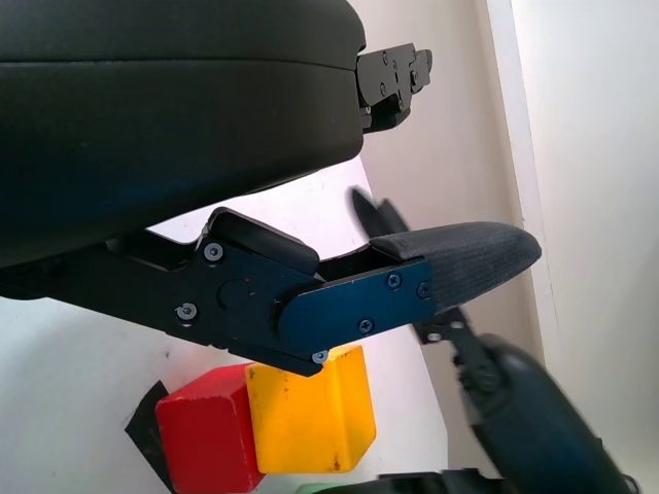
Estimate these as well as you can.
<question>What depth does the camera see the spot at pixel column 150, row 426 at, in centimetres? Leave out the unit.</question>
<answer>14.0</answer>
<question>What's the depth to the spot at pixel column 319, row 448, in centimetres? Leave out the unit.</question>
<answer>13.1</answer>
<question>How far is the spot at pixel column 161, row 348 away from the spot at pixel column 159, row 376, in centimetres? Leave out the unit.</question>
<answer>1.0</answer>
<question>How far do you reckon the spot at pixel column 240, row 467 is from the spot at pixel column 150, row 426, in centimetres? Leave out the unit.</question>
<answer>3.5</answer>
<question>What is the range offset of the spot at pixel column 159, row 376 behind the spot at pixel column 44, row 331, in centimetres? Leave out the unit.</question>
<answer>3.1</answer>
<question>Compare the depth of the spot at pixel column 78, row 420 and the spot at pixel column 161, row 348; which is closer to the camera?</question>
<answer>spot at pixel column 78, row 420</answer>
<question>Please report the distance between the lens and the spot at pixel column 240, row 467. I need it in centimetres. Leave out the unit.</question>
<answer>13.5</answer>
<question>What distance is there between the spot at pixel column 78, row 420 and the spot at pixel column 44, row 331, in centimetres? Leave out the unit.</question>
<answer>2.8</answer>
